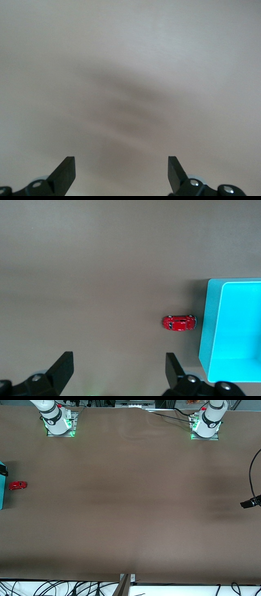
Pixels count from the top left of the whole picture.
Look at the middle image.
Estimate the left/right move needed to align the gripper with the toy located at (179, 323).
right 0.169m

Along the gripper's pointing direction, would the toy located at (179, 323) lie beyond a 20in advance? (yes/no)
no

